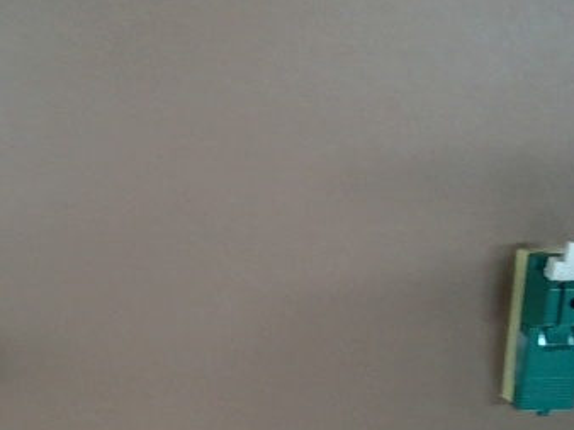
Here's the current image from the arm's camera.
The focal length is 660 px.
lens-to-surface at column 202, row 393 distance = 50.0 centimeters.
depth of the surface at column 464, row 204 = 51.0 centimeters.
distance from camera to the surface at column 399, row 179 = 50.0 centimeters.
